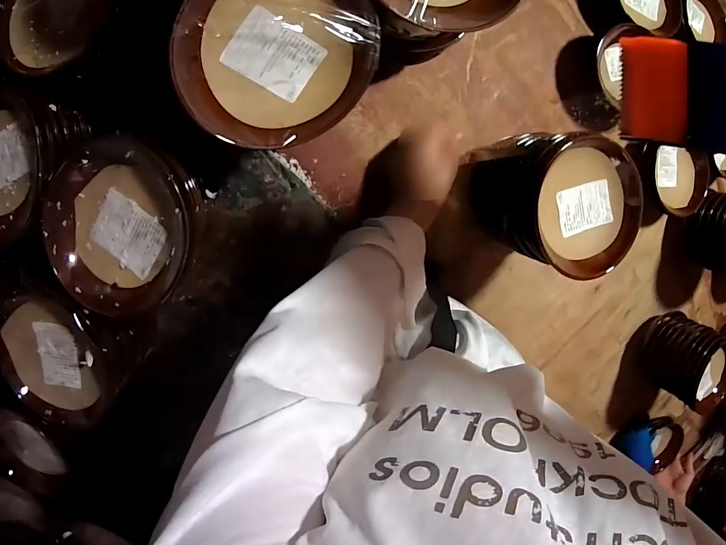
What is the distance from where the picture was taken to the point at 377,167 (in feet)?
1.66

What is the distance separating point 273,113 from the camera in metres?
0.29

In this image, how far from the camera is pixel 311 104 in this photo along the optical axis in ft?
0.98

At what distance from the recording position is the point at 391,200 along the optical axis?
47.6 cm

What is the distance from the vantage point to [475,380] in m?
0.26

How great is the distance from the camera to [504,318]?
61.7 centimetres

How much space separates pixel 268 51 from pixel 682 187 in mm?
659

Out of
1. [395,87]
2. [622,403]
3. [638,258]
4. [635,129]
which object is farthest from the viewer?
[622,403]

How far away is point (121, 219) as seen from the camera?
1.042 feet

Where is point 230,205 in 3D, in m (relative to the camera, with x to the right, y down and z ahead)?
(-0.159, -0.078, 0.482)

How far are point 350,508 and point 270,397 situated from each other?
67 mm

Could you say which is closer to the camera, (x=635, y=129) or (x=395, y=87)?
(x=635, y=129)

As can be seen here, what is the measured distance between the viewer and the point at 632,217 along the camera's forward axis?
1.263 feet

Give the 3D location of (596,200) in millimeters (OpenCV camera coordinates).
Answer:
(248, -79, 401)

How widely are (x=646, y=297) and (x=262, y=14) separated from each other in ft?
2.51

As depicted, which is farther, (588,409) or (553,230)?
(588,409)

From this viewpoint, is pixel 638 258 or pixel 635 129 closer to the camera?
pixel 635 129

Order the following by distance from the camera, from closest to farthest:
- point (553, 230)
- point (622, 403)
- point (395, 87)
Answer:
point (553, 230), point (395, 87), point (622, 403)

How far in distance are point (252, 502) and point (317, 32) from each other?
12.17 inches

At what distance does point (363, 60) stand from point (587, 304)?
0.56 metres

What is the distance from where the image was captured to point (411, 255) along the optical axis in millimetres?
381

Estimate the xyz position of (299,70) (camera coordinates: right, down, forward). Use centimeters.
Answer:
(-5.3, -15.3, 29.5)

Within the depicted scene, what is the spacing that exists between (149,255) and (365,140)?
0.30m
